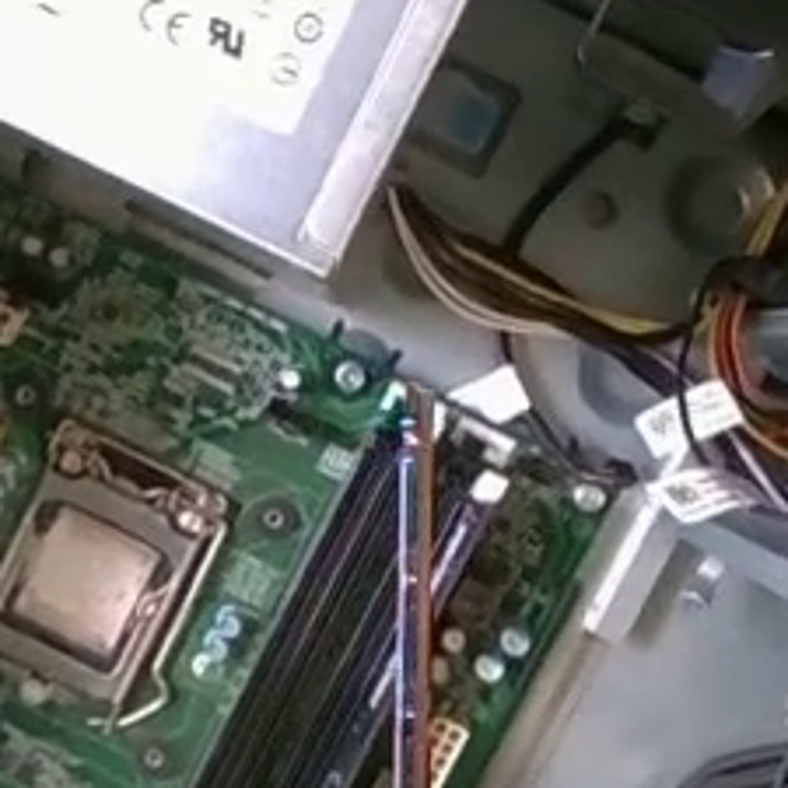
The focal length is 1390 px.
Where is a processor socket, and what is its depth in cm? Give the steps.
Position in the image: (99, 572)
Edge pixels: (43, 675), (151, 459)
Size in the image = sqrt((151 - 43)^2 + (675 - 459)^2) = 241 px
Physical size: about 6.7 cm
Depth = focal length * physical size / size in the image = 1390 * 6.7 / 241 = 38.6 cm
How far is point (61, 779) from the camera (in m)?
0.388
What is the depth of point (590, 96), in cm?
37.5
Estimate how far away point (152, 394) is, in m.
0.376
